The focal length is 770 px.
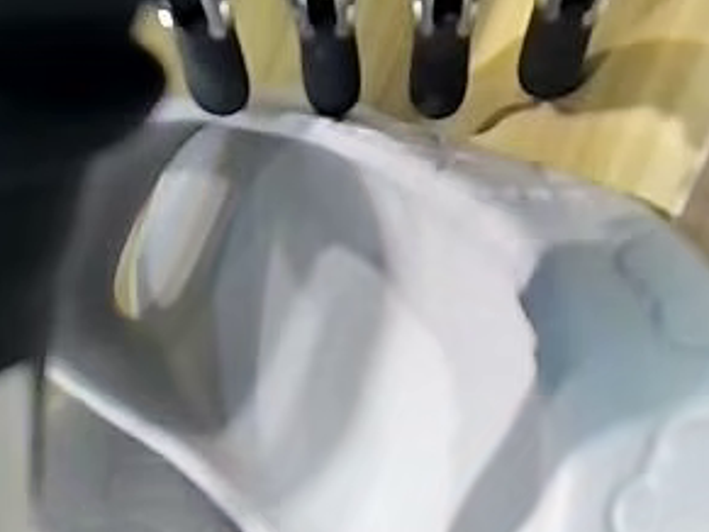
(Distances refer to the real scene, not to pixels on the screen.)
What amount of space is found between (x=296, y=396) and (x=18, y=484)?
88mm

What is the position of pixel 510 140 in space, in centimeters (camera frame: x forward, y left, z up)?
(17.5, -3.6, 2.9)

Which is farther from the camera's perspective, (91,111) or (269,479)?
(269,479)

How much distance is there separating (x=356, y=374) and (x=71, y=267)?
0.291ft

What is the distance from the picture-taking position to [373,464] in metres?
0.148

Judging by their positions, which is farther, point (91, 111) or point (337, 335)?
point (337, 335)

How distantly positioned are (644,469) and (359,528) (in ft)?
0.225

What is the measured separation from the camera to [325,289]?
0.165 metres

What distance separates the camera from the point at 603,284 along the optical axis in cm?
9.4

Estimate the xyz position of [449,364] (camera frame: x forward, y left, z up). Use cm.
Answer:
(13.4, -1.7, -1.7)

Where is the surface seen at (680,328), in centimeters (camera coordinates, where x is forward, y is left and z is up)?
(9.3, -4.0, -0.8)

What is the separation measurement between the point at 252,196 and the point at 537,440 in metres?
0.103

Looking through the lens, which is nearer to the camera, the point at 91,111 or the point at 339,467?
the point at 91,111

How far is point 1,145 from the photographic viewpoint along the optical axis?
0.057 metres

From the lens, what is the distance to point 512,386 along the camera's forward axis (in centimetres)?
11.9

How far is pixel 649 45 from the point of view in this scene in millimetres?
144

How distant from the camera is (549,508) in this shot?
0.302 ft

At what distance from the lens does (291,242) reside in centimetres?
17.4

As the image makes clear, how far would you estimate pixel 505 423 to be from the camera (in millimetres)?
119

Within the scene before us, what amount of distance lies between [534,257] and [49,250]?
0.182 feet
